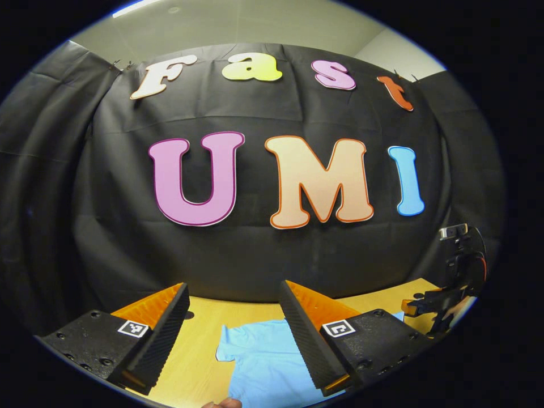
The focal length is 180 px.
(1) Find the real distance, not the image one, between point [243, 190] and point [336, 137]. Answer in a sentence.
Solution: That's roughly 35.8 centimetres.
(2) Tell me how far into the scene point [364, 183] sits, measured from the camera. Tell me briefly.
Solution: About 51.4 centimetres.
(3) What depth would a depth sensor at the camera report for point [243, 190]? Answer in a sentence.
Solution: The camera is 49.8 centimetres from point [243, 190].
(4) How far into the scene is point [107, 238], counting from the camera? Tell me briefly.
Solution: Roughly 44.1 centimetres from the viewpoint.
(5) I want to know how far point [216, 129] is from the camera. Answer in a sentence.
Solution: That's 50.8 centimetres.
